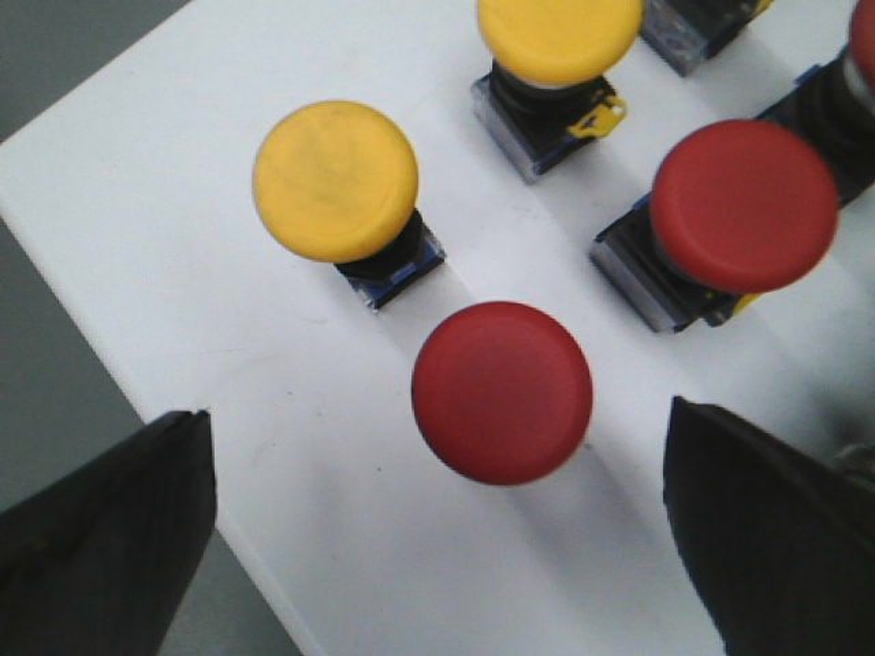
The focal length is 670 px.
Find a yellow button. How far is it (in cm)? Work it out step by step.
Pixel: (335, 178)
Edge pixels: (253, 182), (417, 182)
Span in pixels = 417 - 253 = 164 px
Actual span ≈ 3.7 cm
Depth = focal length × actual span / span in pixels = 670 × 3.7 / 164 = 15.1 cm
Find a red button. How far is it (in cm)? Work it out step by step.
Pixel: (502, 386)
Edge pixels: (502, 302), (502, 484)
Span in pixels = 484 - 302 = 182 px
Actual span ≈ 3.8 cm
Depth = focal length × actual span / span in pixels = 670 × 3.8 / 182 = 14.0 cm
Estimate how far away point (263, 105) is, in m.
0.234
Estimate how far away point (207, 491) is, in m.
0.099
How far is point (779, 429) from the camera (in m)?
0.205
